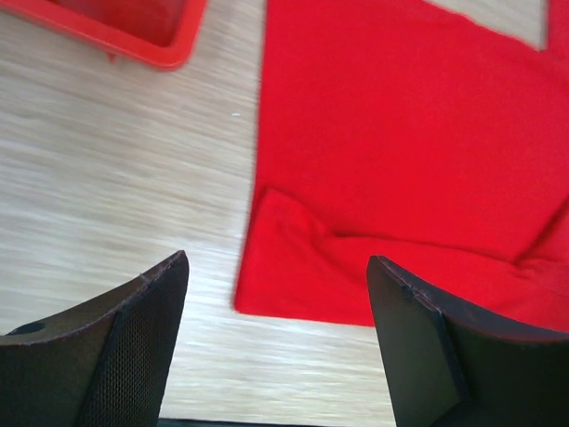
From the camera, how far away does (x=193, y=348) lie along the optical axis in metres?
0.351

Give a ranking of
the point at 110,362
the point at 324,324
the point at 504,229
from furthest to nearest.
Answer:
the point at 504,229 → the point at 324,324 → the point at 110,362

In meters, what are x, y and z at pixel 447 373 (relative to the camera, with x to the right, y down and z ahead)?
(0.036, 0.035, 0.079)

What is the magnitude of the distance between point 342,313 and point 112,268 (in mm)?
236

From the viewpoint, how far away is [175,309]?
12.6 centimetres

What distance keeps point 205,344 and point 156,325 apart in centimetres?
26.7

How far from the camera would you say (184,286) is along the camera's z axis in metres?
0.138

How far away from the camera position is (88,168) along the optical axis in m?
0.312

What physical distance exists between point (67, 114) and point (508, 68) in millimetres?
486

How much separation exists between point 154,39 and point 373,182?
0.253 m

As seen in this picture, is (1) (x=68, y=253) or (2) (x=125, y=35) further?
(1) (x=68, y=253)

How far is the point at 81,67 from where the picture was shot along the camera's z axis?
0.305 metres

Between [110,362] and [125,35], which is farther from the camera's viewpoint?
[125,35]

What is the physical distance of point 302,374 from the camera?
0.388 meters

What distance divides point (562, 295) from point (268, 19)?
523mm

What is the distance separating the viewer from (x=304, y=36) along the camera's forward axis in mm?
361

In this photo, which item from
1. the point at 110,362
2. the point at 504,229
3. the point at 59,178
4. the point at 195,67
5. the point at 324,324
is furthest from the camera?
the point at 504,229

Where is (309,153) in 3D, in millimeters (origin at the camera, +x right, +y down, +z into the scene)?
(25, -61, 370)

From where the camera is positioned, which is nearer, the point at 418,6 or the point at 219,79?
the point at 219,79

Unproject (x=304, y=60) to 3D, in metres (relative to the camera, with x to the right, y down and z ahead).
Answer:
(0.020, -0.152, 0.363)

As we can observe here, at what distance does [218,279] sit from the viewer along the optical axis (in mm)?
353

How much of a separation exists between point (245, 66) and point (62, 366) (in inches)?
13.00

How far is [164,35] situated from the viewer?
318mm
